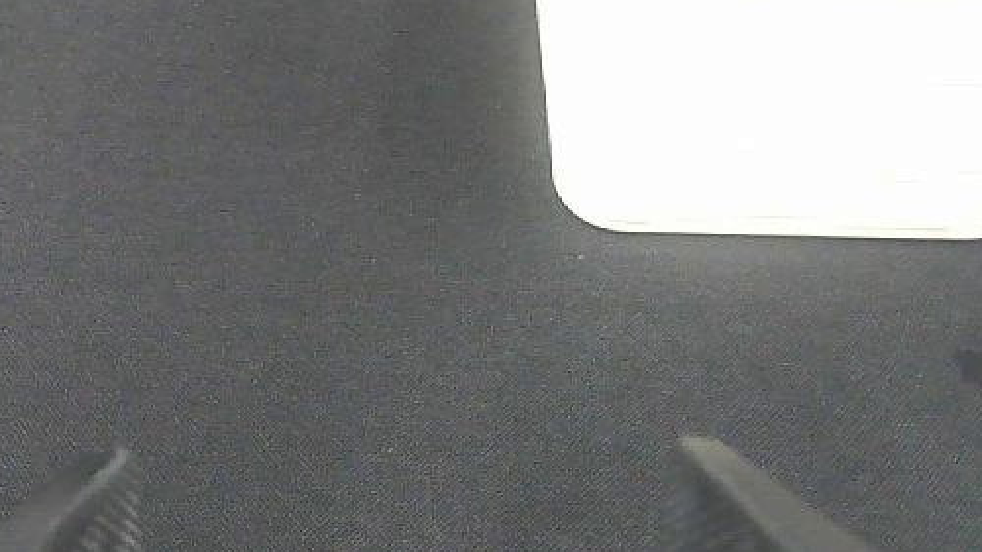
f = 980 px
Prompt: Relative to the gripper, how far over to the left or right is the white basket at (776, 42)?
Response: 14.8 cm right.

Prompt: how far do the fingers have to go forward to get to the white basket at (776, 42)
Response: About 26.8 cm.

Prompt: In the gripper's frame of reference, is the white basket at (776, 42) up or down from the jaws' axis, and how much?
Response: 1.7 cm up.

